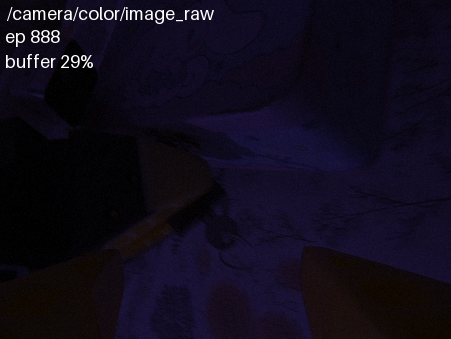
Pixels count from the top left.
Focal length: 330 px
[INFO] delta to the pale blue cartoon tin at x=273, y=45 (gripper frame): right: 0.9 inches, then up: 2.1 inches, then forward: 1.8 inches
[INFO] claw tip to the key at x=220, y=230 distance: 5.8 inches
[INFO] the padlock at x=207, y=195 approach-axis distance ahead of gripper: 2.7 inches
